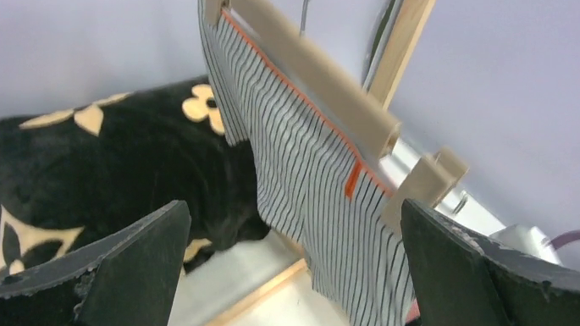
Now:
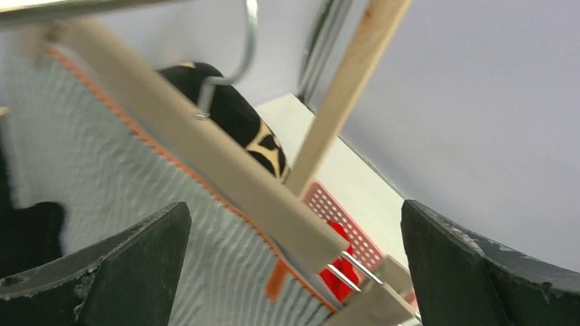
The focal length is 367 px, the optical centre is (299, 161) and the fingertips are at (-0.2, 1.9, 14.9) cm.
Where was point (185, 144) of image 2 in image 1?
[293, 62]
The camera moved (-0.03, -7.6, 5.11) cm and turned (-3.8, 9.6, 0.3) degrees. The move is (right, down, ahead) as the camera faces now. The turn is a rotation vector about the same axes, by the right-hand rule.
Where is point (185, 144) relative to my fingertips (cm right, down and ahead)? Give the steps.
In image 1: (293, 62)
Lens distortion: small
Without the rotation = (293, 62) rotated by (3.8, -9.6, -0.3) degrees = (229, 34)
Disparity in y = 34 - 144 = -110 px
Pixels from centre = 34 - 161 = -127 px
Depth = (focal length · move down - pixels from centre · move ahead) / disparity = (367 · (-7.6) - (-127) · 5.11) / (-110) = (-2789.2 - (-648.97)) / (-110) = -2140.23 / (-110) = 19.5 cm
Right of the camera = (x - centre x) · depth / focal length = (185 - 299) · 19.5 / 367 = -6.1 cm
Down from the camera = (y - centre y) · depth / focal length = (144 - 161) · 19.5 / 367 = -0.9 cm
From the fingertips = (right, down, depth) - fingertips = (-6.1, -0.9, 19.5) - (-0.2, 1.9, 14.9) = (-5.9, -2.8, 4.6) cm
Between the fingers? no
